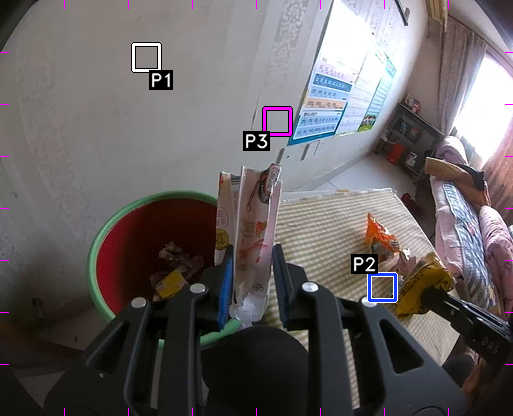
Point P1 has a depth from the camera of 21.9 cm.
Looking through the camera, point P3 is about 56.6 cm away.
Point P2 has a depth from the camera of 28.8 cm.
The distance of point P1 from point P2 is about 57.7 cm.
